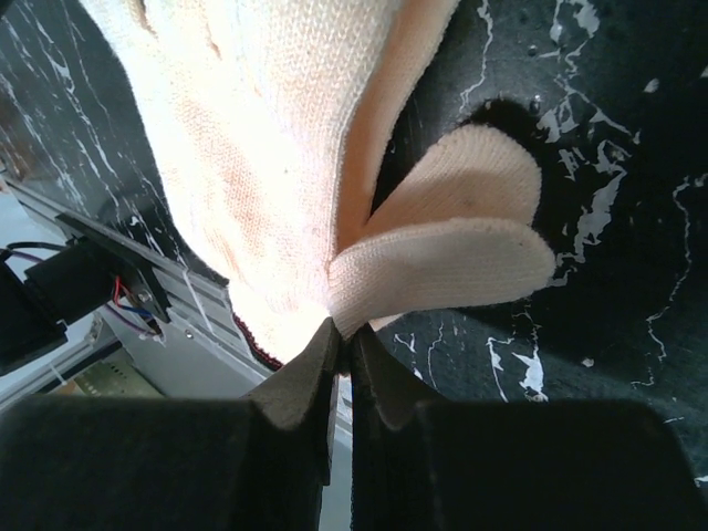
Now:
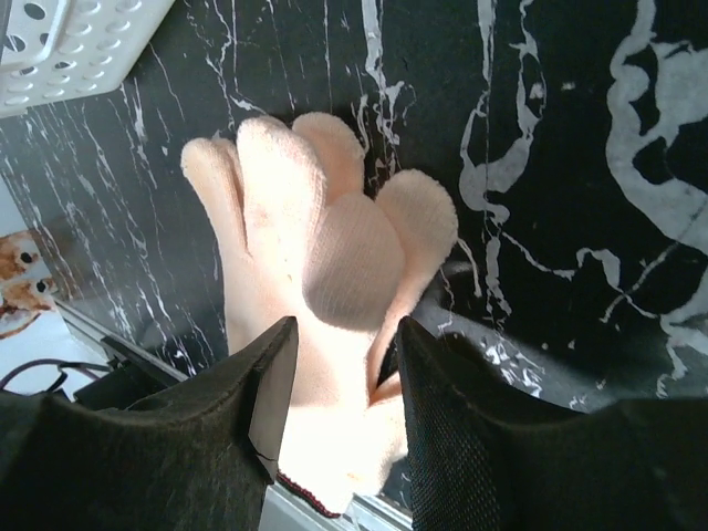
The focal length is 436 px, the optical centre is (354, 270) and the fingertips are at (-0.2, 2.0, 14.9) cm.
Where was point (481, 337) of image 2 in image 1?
[533, 98]
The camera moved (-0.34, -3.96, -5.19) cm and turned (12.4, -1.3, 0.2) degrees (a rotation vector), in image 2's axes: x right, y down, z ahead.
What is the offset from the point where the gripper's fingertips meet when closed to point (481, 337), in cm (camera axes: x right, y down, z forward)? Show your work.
Match in image 1: (533, 98)
Lens distortion: small
Corrected for the turn = (533, 98) rotated by (-12.4, 1.3, -0.2) degrees = (533, 198)
Parallax in y = 198 − 337 = -139 px
Pixels from centre = 198 − 270 = -72 px
Depth = (focal length × move down − pixels from centre × move ahead) ÷ parallax = (436 × (-3.96) − (-72) × (-5.19)) ÷ (-139) = (-1726.56 − 373.68) ÷ (-139) = -2100.24 ÷ (-139) = 15.1 cm
Right of the camera = (x − centre x) × depth ÷ focal length = (481 − 354) × 15.1 ÷ 436 = 4.4 cm
Down from the camera = (y − centre y) × depth ÷ focal length = (337 − 270) × 15.1 ÷ 436 = 2.3 cm
From the fingertips = (right, down, depth) − fingertips = (4.4, 2.3, 15.1) − (-0.2, 2.0, 14.9) = (4.6, 0.3, 0.2) cm
Between the fingers? maybe
